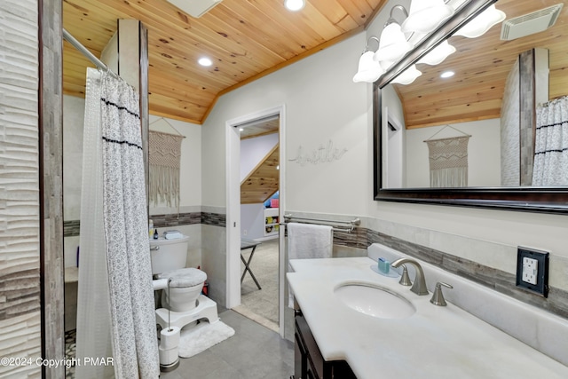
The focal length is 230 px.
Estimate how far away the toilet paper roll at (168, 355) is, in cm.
168.7
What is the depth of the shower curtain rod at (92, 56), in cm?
110.4
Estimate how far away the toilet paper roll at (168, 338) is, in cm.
171.6
